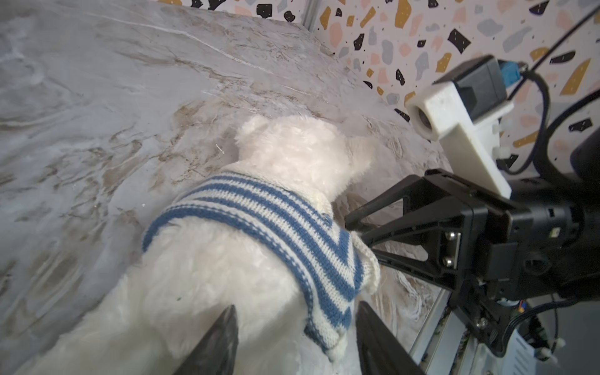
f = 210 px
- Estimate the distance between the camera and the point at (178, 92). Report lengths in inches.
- 12.2 in from the camera.
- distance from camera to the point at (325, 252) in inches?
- The camera is 4.9 in from the point at (325, 252).
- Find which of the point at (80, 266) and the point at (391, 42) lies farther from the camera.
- The point at (391, 42), I'd say.
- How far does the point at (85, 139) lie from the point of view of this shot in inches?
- Roughly 8.8 in.
